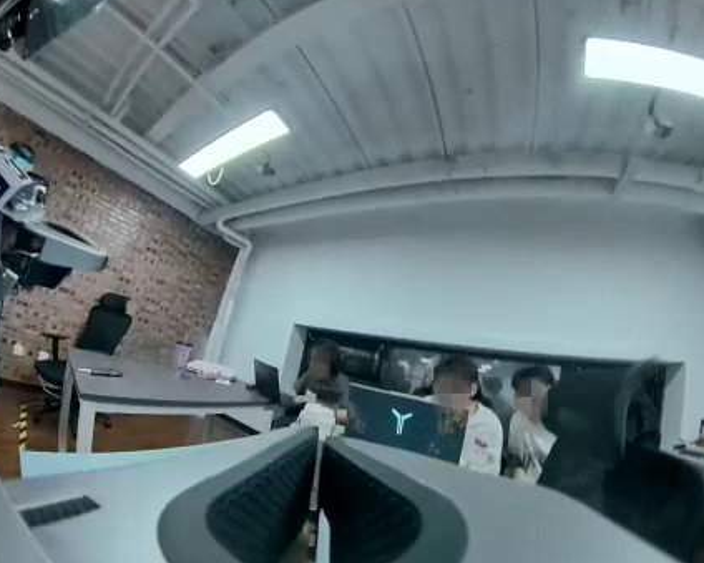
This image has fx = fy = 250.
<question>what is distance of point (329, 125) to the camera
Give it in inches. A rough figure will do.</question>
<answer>69 inches</answer>
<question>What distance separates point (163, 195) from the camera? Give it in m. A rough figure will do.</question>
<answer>2.06 metres</answer>
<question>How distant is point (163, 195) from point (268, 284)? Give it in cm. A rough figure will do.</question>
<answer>145 centimetres</answer>
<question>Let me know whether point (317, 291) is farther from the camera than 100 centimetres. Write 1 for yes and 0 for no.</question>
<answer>1</answer>
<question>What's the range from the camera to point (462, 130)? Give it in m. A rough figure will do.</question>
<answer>1.62 metres</answer>
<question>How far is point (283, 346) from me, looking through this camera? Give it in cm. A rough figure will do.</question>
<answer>222 centimetres</answer>
